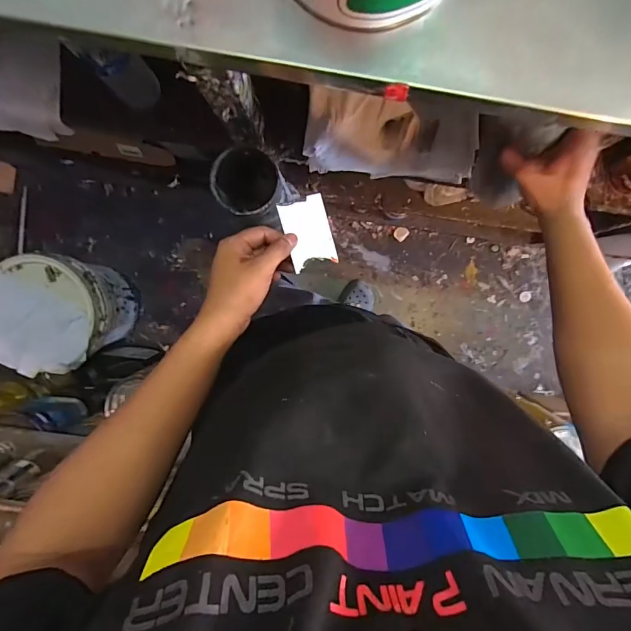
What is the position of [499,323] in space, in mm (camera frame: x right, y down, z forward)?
(613, 25, 1338)

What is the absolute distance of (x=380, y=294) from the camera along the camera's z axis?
134.4 centimetres

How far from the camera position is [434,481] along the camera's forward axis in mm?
239

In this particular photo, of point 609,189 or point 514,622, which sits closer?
point 514,622

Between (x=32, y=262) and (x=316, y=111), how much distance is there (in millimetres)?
829

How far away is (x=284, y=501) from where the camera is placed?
219 mm

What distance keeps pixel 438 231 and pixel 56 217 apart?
1199 millimetres

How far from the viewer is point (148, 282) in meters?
1.321

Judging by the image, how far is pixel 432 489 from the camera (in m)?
0.234

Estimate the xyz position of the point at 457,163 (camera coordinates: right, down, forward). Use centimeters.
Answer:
(22.1, -23.6, 62.8)

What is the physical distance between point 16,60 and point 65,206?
2.517ft

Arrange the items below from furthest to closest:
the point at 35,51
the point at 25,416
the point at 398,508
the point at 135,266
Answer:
the point at 135,266 → the point at 25,416 → the point at 35,51 → the point at 398,508

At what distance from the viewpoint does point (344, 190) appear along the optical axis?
96.9 cm

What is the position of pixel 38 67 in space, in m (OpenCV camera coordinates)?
(-0.400, -0.359, 0.611)

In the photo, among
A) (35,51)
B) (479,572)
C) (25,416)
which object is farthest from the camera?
(25,416)

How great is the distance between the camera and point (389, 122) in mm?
625

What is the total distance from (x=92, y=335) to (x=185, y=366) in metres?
0.800

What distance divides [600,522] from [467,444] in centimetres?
8.0

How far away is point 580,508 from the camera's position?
21.0 cm

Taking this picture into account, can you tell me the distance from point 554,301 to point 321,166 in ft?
1.252

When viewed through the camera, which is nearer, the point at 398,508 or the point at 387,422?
the point at 398,508

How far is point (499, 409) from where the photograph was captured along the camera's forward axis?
0.958 ft

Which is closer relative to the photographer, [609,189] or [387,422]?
[387,422]
